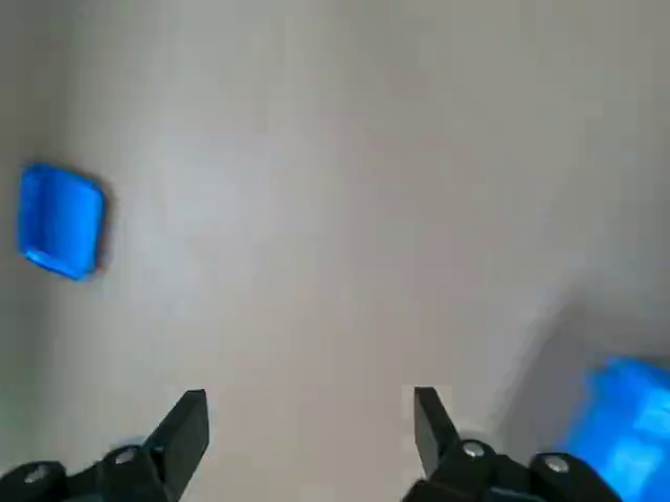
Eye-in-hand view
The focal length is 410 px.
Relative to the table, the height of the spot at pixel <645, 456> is 8.0 centimeters.
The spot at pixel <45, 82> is 0.0 centimeters above the table.
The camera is 34.3 centimeters above the table.
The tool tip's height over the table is 20.8 centimeters.
